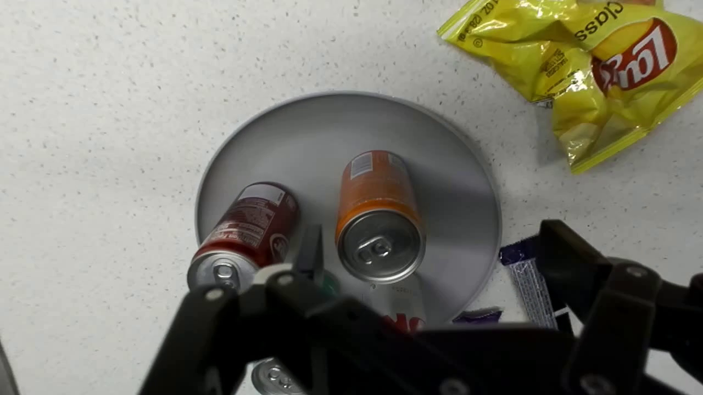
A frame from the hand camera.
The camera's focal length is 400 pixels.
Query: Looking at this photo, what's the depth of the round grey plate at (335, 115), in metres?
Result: about 0.310 metres
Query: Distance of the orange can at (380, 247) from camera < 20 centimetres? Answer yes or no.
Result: no
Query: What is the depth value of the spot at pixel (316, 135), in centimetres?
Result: about 31.9 centimetres
